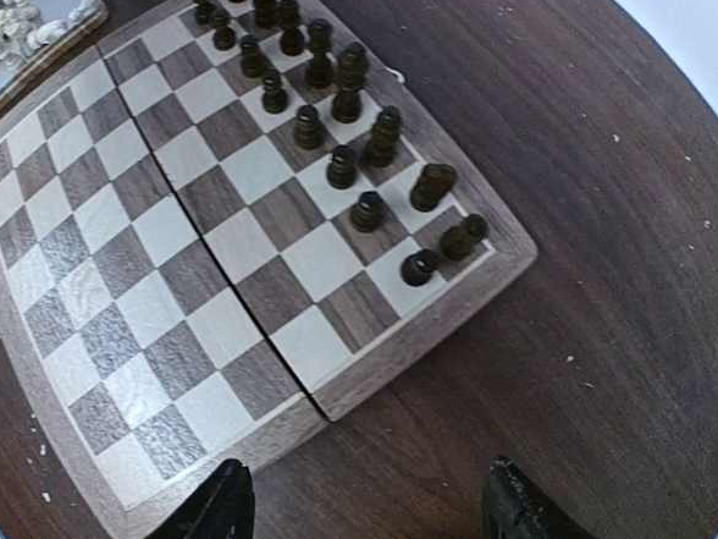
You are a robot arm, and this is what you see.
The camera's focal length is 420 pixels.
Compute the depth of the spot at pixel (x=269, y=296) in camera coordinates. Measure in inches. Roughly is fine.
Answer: 8 in
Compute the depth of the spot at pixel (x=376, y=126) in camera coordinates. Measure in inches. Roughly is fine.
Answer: 7 in
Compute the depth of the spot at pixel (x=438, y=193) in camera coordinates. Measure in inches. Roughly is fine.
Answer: 8 in
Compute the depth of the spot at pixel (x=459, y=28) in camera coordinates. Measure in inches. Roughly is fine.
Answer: 11 in
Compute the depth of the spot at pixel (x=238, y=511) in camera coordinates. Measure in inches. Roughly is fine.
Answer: 3 in
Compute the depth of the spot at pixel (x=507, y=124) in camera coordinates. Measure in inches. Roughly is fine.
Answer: 10 in
